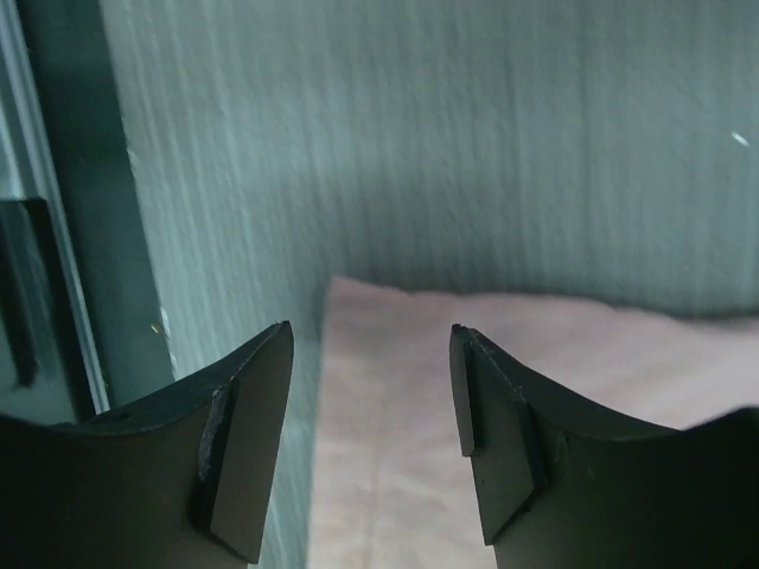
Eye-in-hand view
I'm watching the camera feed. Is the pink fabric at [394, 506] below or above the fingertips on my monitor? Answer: below
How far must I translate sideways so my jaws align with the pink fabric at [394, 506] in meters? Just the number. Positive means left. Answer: -0.008
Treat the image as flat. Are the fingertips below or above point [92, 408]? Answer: above
